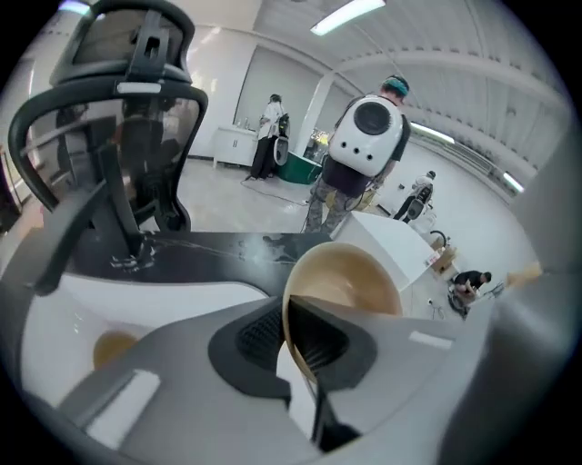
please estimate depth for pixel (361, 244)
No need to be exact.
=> Estimated at 1.0 m.
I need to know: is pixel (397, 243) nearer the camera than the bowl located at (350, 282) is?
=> No
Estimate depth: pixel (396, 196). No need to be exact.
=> Looks like 3.5 m.
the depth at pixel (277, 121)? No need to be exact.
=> Its depth is about 2.0 m.
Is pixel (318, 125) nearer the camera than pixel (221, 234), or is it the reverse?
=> Pixel (221, 234), it seems.
